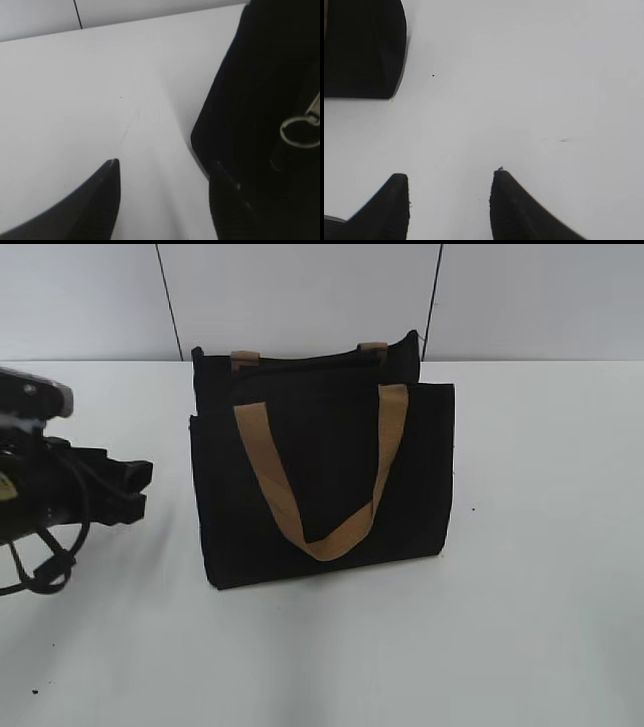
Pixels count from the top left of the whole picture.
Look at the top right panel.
Give the along-axis distance from the fingertip plane to the bag near [350, 49]. A rough figure will do. roughly 30 cm
How much lateral travel brings the tool tip in line with the bag near [350, 49]? A rough figure will do. 12 cm left
